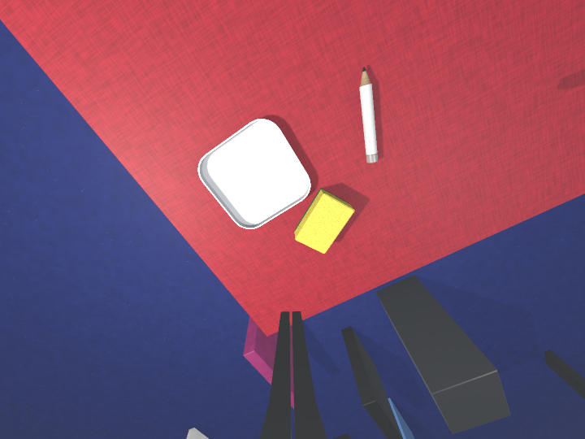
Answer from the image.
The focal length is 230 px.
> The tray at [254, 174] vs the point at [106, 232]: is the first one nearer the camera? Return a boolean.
True
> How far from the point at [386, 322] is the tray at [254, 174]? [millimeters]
1855 millimeters.
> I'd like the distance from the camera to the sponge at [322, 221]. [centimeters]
38.5 centimeters.
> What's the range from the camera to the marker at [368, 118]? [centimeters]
34.5 centimeters.
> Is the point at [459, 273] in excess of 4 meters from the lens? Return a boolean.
False
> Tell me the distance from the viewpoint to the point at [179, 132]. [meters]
0.357 meters.
